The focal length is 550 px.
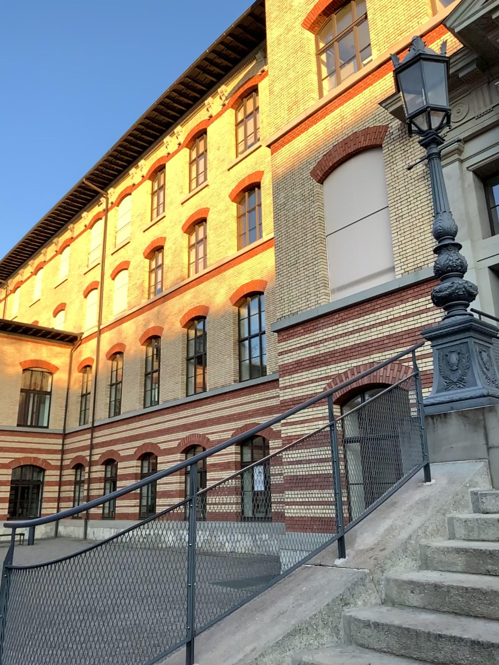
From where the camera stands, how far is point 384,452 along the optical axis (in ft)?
12.0

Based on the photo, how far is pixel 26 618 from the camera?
2680 millimetres

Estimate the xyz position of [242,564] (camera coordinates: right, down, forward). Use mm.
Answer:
(-35, 1244, 2889)

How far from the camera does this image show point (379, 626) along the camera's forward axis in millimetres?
2617

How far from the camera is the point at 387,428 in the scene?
12.3 ft

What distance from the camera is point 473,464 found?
405cm

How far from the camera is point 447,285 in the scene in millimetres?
4898

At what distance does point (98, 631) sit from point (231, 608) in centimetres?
70

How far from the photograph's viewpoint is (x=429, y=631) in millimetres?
2475

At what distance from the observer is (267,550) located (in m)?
2.97

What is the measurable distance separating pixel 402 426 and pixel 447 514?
2.13 ft

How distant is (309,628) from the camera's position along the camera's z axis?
274 cm

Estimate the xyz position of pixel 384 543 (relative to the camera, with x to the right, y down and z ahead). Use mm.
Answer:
(801, 1279, 3256)

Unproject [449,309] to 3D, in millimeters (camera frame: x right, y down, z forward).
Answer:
(1763, -143, 4855)
